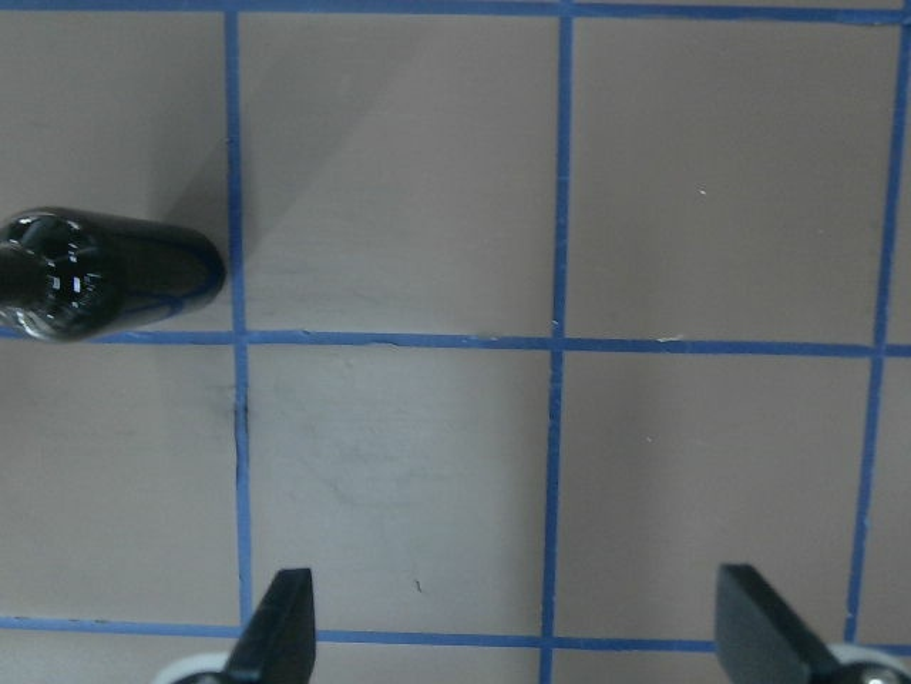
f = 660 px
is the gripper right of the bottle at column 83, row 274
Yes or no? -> Yes.
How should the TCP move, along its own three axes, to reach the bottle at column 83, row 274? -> Left by 205 mm, up by 74 mm, forward by 185 mm.
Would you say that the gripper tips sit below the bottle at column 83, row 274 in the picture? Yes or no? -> Yes.
